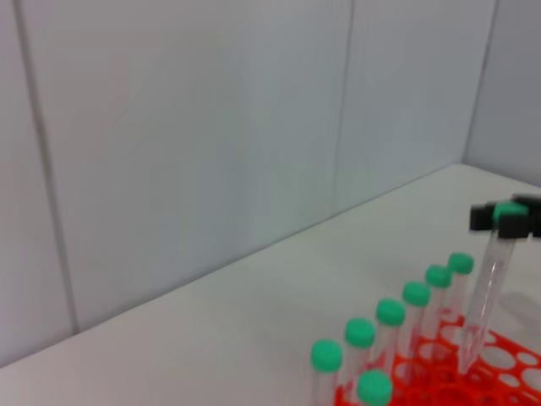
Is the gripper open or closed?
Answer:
Closed on a tube's cap
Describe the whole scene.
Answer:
Clear tubes with green caps stand in a red holder full of round holes, on a pale surface. At the right, black gripper fingers are at the cap of a tilted tube. Plain light grey panels form the background.
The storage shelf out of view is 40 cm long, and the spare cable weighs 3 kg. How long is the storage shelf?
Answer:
The storage shelf is 40 cm long.
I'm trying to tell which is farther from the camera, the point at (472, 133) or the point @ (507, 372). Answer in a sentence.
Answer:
For the point at (472, 133) versus the point @ (507, 372), the deeper object is the point at (472, 133).
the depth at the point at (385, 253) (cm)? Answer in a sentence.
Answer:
The scene depth at the point at (385, 253) is 67.8 cm.
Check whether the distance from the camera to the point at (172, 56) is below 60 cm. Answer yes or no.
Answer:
yes
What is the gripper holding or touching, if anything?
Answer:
A clear tube with a green cap
